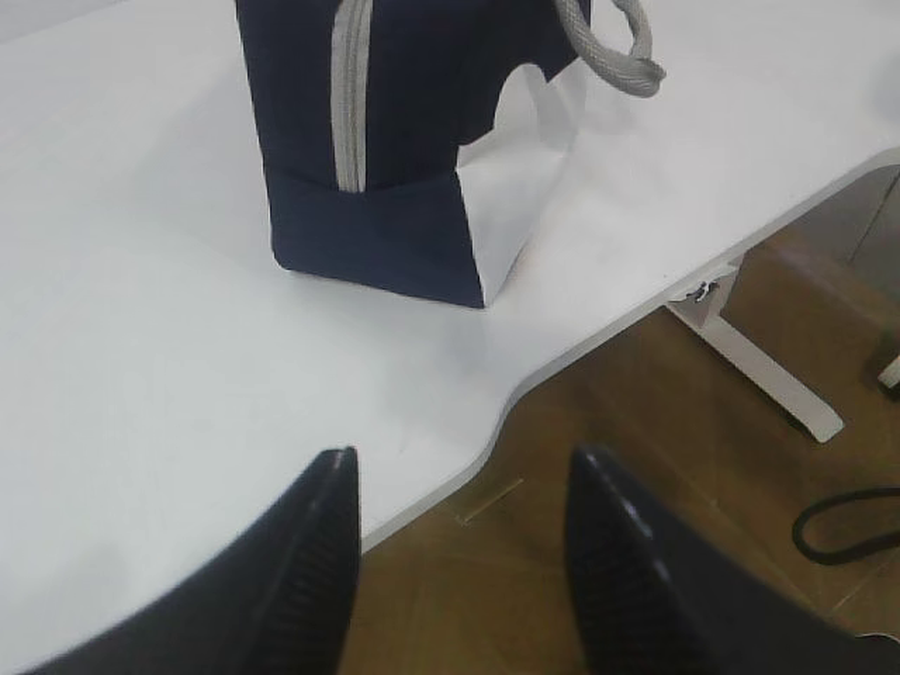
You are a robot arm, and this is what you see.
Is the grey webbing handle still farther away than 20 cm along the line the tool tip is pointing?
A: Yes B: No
A
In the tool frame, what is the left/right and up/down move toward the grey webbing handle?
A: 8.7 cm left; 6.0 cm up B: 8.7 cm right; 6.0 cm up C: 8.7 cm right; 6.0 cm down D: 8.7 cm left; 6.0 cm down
B
